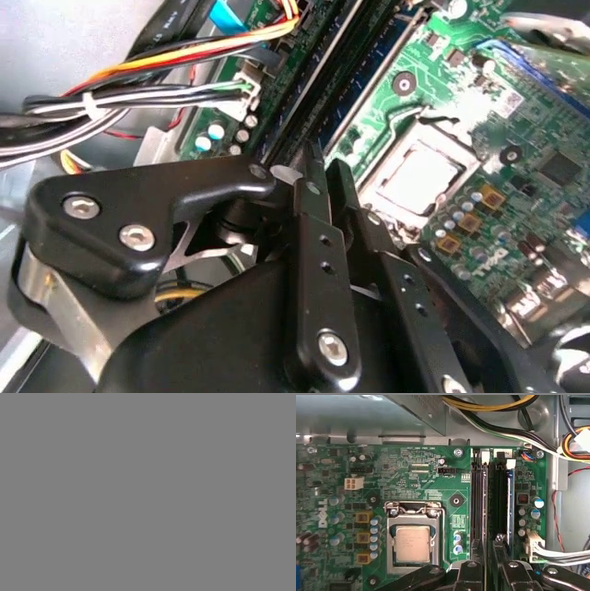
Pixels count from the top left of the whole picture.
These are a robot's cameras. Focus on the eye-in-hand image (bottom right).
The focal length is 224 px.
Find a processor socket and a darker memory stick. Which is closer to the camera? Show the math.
Processor socket: at (414, 540), depth ≈ 19.5 cm
Darker memory stick: at (484, 494), depth ≈ 17.5 cm
Compare the depths: 17.5 < 19.5
Closer to the camera: darker memory stick
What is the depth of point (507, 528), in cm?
18.0
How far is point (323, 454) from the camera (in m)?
0.200
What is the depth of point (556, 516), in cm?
21.0
